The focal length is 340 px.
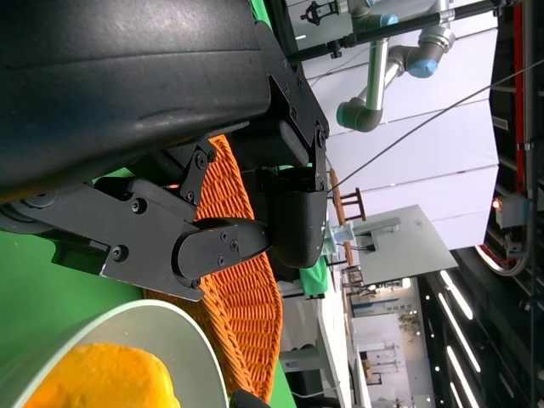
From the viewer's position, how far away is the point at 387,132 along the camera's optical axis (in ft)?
6.504

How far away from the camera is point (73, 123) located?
54 millimetres

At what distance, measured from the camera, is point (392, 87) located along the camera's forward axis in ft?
6.096

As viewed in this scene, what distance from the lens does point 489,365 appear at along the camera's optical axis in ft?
16.225

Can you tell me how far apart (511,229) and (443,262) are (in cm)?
381.5

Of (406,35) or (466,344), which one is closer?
(406,35)

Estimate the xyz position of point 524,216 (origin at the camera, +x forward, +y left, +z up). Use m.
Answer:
(3.988, -2.983, -0.142)

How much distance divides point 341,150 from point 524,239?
11.118 feet

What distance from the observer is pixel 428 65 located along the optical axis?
1.455 m

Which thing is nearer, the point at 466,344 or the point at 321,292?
the point at 321,292

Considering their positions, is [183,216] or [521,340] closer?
[183,216]

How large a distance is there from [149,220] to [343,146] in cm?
204.7

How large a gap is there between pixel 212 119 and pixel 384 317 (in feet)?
19.162

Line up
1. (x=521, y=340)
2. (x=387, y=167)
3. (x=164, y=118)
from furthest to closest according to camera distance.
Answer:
(x=521, y=340) > (x=387, y=167) > (x=164, y=118)

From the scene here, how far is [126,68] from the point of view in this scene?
0.057m

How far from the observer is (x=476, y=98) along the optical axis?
1.858 metres

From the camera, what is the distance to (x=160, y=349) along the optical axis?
0.237m

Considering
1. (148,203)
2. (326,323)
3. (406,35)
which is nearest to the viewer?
(148,203)

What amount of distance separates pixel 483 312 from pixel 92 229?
605.7 cm

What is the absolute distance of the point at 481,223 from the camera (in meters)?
2.187

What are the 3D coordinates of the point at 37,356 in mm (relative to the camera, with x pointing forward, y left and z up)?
(139, 101, -64)

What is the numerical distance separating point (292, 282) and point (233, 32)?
3.181 feet

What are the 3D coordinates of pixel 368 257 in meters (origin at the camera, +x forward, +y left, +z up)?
(1.416, -0.386, -0.222)
